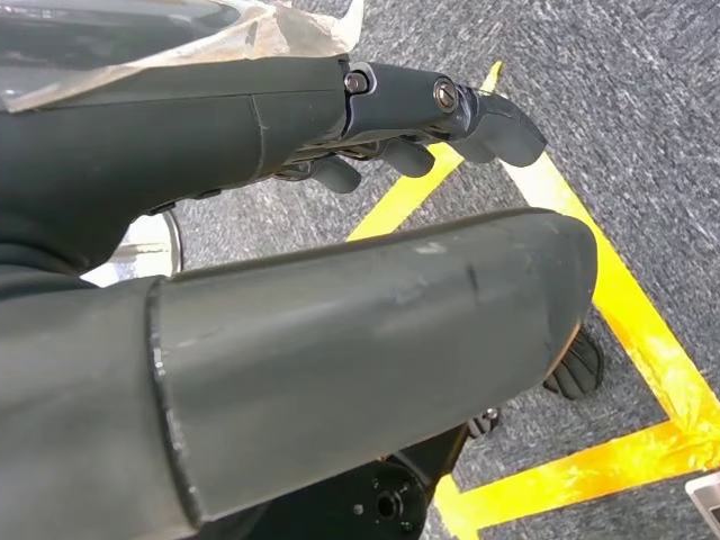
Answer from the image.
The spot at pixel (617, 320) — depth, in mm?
Approximately 582 mm.
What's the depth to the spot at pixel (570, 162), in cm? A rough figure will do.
Approximately 60 cm.
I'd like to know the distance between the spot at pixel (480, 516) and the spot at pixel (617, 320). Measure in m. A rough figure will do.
Approximately 0.42 m.
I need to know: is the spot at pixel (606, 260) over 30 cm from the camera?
Yes.
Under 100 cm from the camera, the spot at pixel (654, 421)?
Yes.
